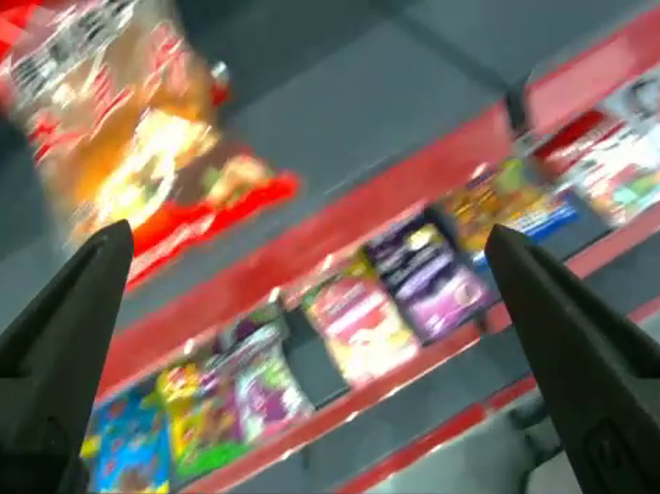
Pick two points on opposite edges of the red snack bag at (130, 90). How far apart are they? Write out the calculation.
Real size ≈ 13.8 cm
Endpoints: (37, 157), (188, 50)
Size in pixels = √((188 − 37)² + (157 − 50)²) = 185 px
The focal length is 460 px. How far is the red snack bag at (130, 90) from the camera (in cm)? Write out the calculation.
Depth = focal length × real size / size in pixels = 460 × 13.8 / 185 = 34.3 cm
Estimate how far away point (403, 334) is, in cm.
66.8
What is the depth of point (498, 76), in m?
0.329
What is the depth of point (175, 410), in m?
0.717
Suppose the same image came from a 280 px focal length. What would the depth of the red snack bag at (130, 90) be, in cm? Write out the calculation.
Depth = focal length × real size / size in pixels = 280 × 13.8 / 185 = 20.9 cm
